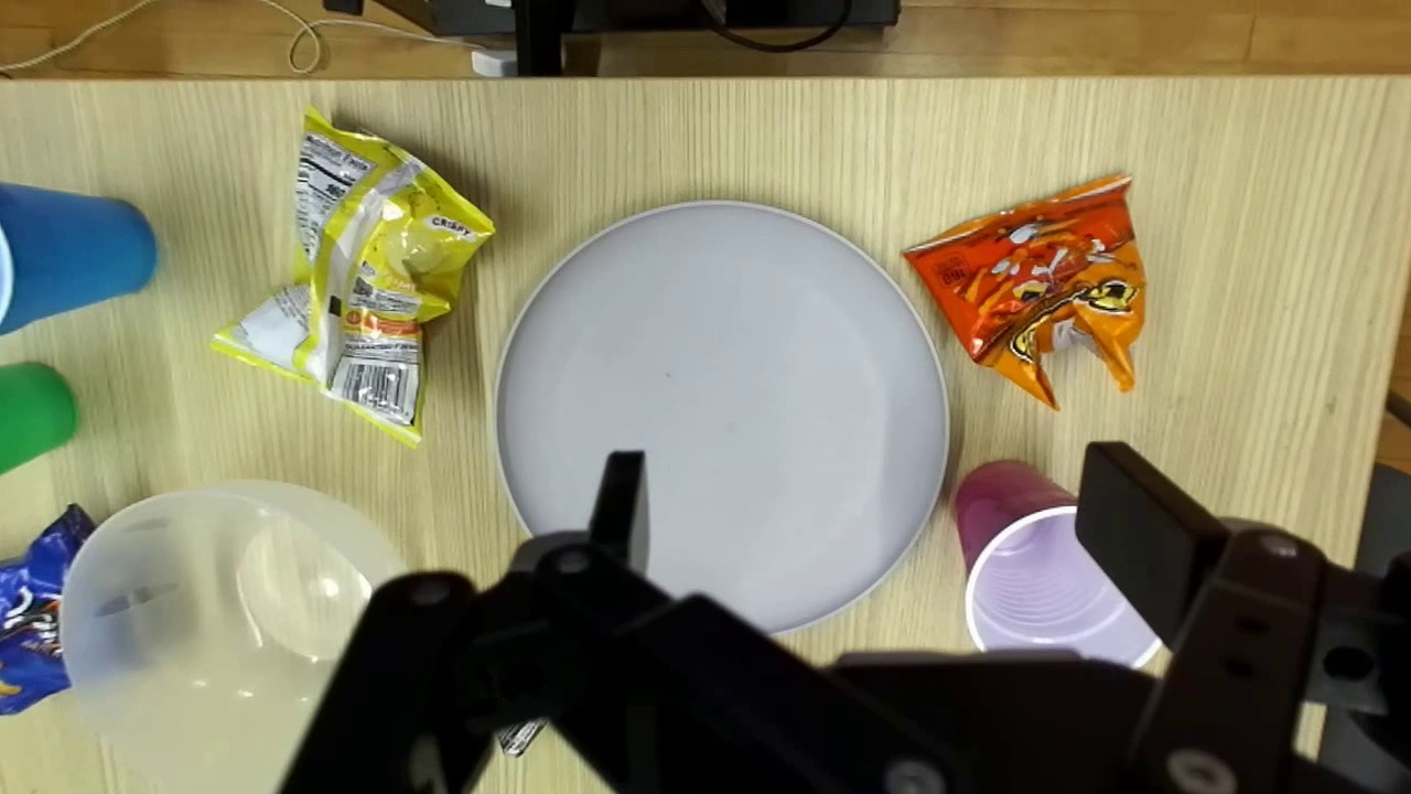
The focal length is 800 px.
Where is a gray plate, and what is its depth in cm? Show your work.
Position in the image: (717, 387)
Opposite edges: (519, 312), (938, 491)
Size in the image = sqrt((938 - 519)^2 + (491 - 312)^2) = 456 px
Real size: about 26.3 cm
Depth = focal length * real size / size in the image = 800 * 26.3 / 456 = 46.1 cm
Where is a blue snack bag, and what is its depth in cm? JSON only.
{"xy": [34, 629], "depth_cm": 49.9}
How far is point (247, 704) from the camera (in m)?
0.52
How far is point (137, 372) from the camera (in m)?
0.51
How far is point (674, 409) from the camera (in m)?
0.48
